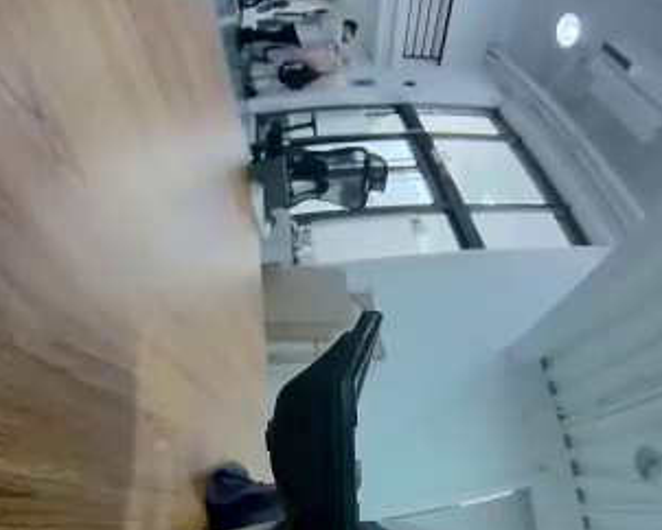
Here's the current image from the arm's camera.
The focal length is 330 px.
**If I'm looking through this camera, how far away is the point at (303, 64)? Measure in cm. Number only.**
481.7

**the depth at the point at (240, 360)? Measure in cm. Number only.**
43.1

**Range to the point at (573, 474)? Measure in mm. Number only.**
2095

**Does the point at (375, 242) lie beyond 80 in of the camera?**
Yep.

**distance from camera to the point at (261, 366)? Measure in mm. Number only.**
623

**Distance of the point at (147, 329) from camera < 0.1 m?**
Nope.

